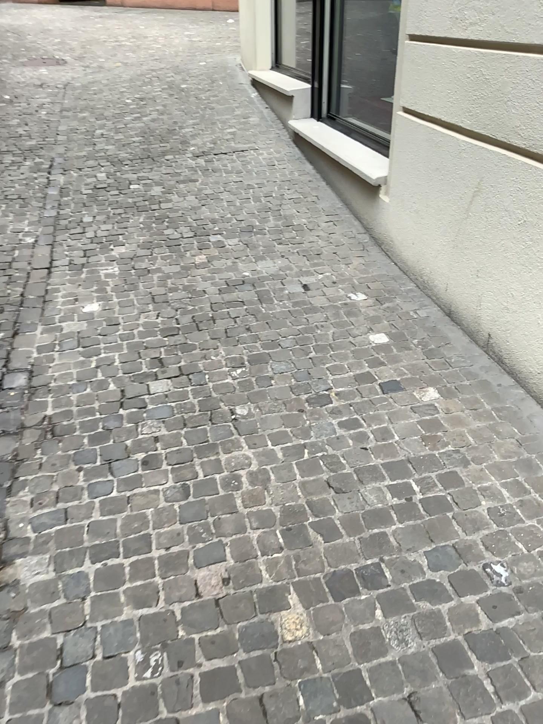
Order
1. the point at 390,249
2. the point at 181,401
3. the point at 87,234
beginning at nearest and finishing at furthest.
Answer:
the point at 181,401 → the point at 390,249 → the point at 87,234

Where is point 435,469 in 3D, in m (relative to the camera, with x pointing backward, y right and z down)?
(-2.18, 0.60, 0.42)

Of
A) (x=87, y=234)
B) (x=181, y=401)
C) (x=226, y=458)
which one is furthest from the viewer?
(x=87, y=234)

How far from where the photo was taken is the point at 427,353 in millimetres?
2879

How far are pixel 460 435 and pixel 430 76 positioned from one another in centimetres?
192

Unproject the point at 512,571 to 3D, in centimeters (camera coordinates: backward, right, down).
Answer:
(-178, 72, 64)

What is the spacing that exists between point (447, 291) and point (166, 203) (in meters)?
2.53

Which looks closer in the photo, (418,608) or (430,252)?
(418,608)

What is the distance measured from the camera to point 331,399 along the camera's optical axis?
2586 millimetres

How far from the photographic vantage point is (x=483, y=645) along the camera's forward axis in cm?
159

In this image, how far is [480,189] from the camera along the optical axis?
2.74 meters

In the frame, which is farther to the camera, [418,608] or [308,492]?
[308,492]

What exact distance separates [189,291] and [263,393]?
3.78 ft

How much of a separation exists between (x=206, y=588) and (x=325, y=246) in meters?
2.78

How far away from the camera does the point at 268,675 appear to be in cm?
154

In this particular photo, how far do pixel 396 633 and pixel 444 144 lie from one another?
2.37m

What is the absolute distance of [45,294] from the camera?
359 cm

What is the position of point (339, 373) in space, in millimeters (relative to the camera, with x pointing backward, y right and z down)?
(-2754, 316, 88)

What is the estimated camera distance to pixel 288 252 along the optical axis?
4020 mm

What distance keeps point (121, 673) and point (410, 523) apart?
97 cm

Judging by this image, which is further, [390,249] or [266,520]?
[390,249]

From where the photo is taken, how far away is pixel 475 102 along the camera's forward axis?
2.72m

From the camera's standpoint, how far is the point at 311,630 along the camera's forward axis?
1.65m
